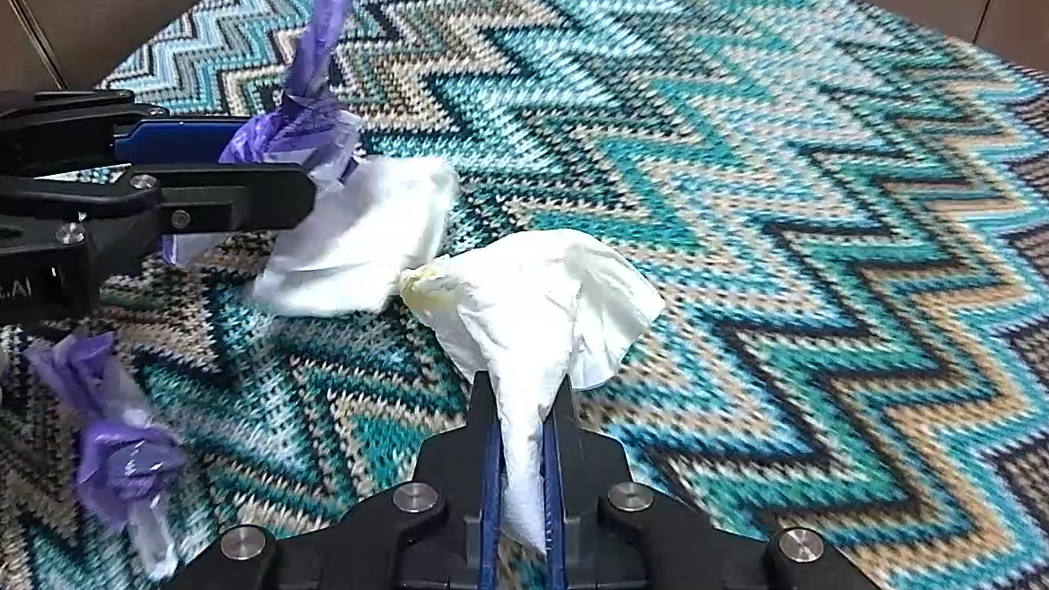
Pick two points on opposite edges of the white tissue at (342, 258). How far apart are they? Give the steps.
True span ≈ 6.9 cm
Endpoints: (288, 315), (440, 158)
Apparent span = √((440 - 288)² + (315 - 158)²) = 219 px
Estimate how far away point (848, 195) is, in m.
0.17
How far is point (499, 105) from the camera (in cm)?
22.2
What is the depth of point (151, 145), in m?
0.14
